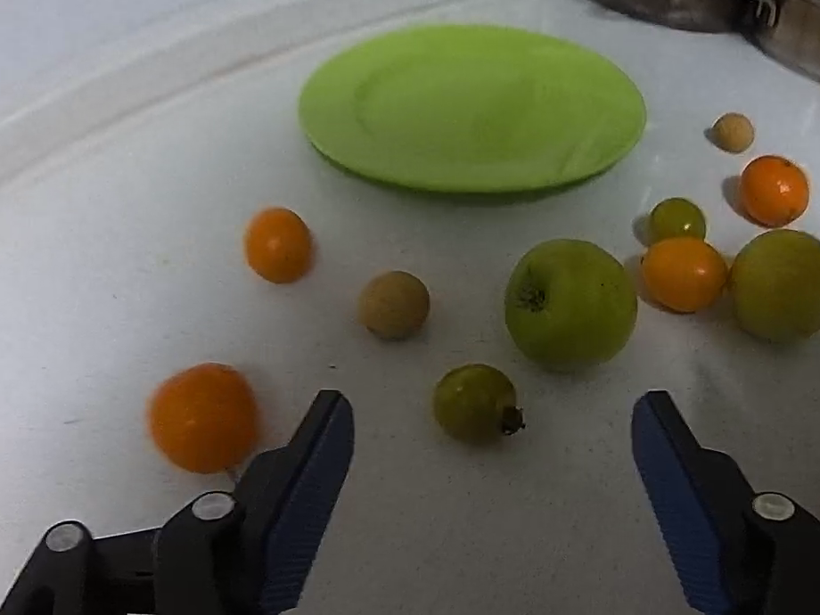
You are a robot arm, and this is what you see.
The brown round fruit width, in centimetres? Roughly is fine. 3
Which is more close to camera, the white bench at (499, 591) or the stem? white bench
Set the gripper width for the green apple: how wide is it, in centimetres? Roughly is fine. 5
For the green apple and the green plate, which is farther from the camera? green plate
